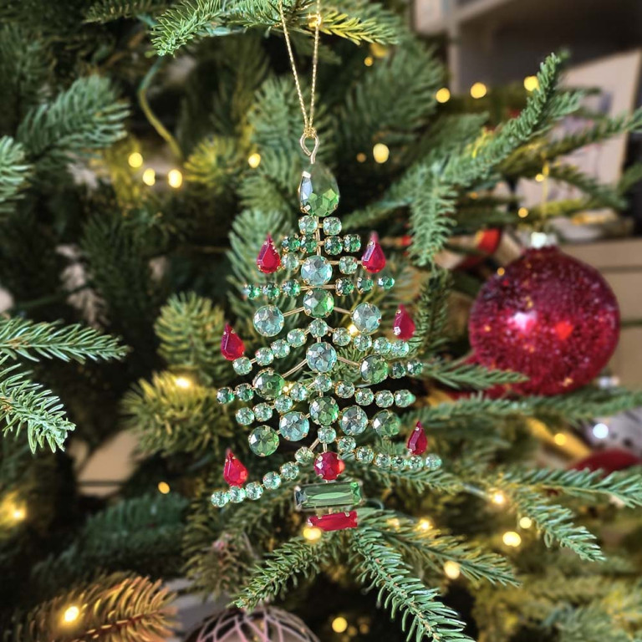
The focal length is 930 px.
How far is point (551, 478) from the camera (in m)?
0.377
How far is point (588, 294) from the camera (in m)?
0.417
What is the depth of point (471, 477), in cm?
38.8
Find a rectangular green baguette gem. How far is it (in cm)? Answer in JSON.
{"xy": [328, 495], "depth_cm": 32.9}
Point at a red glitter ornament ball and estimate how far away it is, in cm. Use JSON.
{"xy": [545, 323], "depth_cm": 41.2}
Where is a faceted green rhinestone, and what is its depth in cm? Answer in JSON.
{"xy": [318, 191], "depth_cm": 32.4}
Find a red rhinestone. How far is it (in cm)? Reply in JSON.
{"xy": [334, 521], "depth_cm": 33.1}
